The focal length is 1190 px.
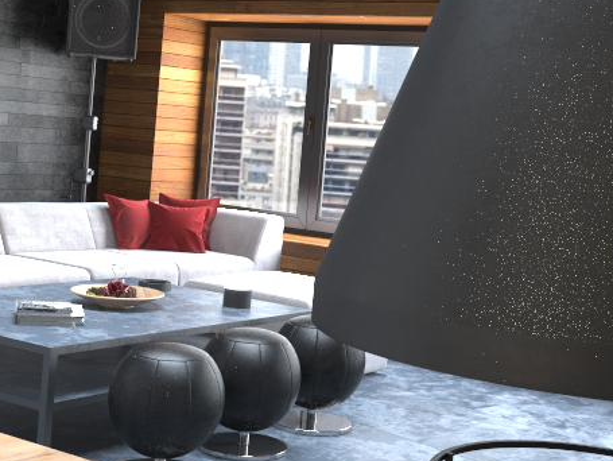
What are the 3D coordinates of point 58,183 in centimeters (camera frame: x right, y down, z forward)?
(-169, -32, 818)

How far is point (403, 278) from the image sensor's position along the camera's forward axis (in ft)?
6.96

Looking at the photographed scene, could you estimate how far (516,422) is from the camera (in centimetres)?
546

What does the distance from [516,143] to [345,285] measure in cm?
43

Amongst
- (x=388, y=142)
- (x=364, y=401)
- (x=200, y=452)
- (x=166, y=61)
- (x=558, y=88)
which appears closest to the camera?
(x=558, y=88)

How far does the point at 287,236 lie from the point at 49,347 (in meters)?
3.81

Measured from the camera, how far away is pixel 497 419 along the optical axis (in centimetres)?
549

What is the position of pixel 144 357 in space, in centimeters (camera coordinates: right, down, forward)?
(-54, 42, 408)

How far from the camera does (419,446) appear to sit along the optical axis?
193 inches

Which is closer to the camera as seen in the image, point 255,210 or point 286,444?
point 286,444

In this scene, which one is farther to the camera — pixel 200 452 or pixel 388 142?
pixel 200 452

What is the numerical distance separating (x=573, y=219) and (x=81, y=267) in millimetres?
4563

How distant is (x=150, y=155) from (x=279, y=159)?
0.89 metres

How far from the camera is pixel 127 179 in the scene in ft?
27.3

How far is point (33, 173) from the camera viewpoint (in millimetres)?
7981

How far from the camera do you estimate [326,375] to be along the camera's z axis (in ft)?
16.1

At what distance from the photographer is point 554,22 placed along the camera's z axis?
210 centimetres

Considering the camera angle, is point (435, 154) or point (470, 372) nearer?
point (470, 372)

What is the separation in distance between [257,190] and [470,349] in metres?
6.31

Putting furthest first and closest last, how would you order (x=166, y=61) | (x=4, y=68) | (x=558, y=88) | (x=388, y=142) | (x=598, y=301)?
(x=166, y=61), (x=4, y=68), (x=388, y=142), (x=558, y=88), (x=598, y=301)

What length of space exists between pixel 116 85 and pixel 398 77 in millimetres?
2065

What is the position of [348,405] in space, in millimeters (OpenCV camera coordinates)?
(192, 793, 5545)

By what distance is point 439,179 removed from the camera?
2143 millimetres
